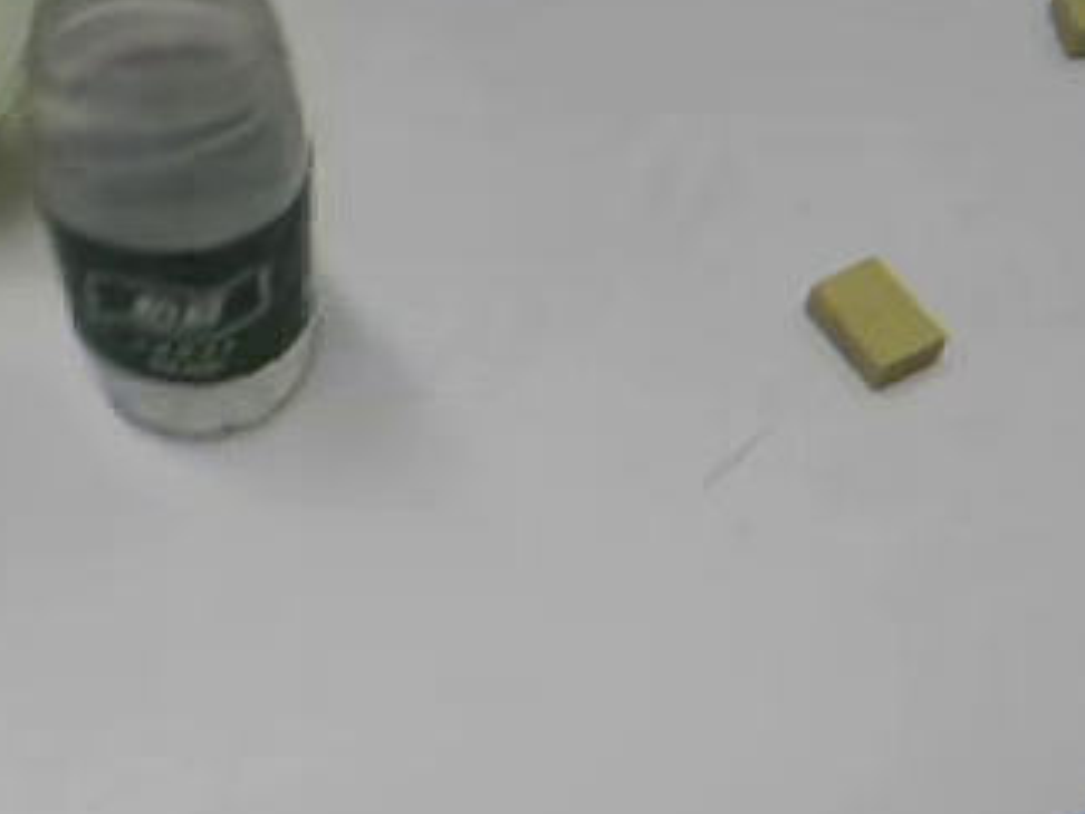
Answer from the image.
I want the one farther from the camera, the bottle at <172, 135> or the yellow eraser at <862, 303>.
The yellow eraser.

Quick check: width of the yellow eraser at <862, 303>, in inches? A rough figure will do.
1 inch.

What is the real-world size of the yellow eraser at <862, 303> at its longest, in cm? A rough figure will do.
3 centimeters.

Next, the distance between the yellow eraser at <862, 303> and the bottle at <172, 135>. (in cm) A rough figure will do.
20 centimeters.

